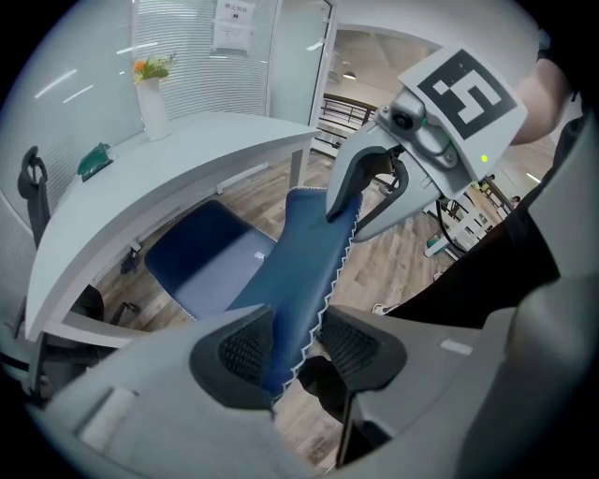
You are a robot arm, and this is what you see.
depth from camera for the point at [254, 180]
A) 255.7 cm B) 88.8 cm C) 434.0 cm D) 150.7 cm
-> D
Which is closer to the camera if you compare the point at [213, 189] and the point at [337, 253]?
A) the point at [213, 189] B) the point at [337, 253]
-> B
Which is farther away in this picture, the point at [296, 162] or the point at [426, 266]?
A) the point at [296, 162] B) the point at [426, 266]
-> B
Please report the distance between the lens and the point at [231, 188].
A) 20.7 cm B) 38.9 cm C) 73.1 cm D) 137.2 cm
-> D
